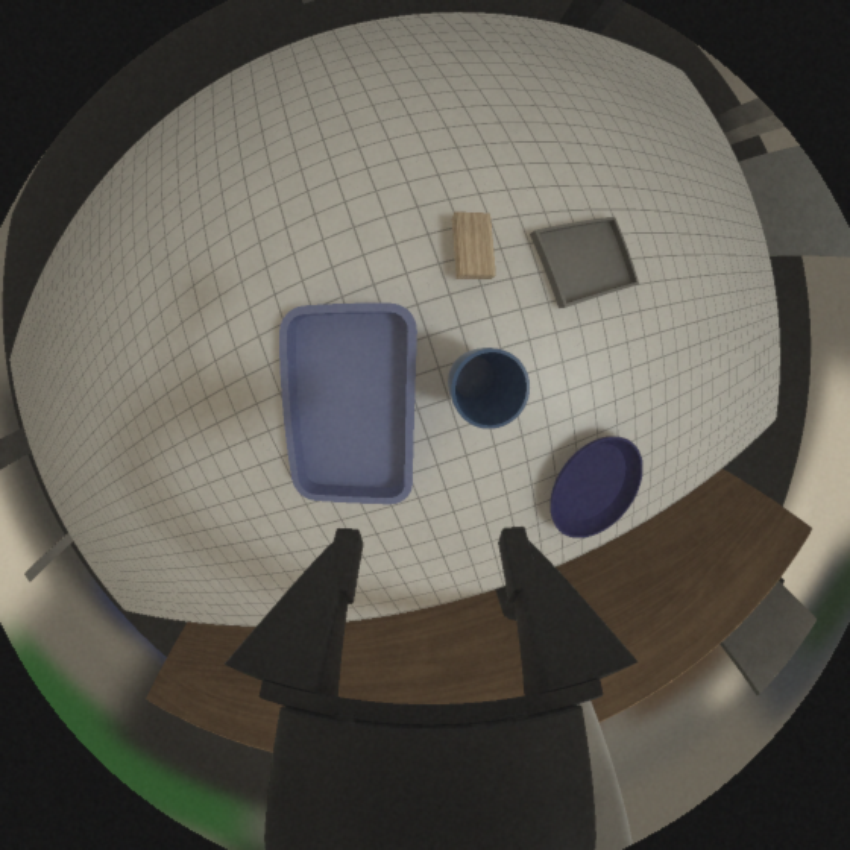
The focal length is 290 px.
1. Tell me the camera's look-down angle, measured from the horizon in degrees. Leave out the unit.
72
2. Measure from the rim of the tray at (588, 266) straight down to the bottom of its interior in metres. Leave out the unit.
0.009
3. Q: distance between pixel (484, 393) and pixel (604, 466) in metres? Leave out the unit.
0.180
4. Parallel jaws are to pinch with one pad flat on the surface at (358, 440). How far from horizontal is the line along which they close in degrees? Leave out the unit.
90
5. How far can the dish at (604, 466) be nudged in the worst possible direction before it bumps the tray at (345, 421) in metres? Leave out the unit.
0.149
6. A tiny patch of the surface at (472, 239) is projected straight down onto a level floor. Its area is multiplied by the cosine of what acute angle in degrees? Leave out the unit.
0
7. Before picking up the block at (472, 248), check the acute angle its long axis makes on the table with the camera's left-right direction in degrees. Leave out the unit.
87
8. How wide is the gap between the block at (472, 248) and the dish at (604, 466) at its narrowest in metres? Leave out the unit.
0.190
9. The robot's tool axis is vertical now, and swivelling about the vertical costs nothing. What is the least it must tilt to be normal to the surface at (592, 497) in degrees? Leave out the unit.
0
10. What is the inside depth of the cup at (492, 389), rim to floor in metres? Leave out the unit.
0.062
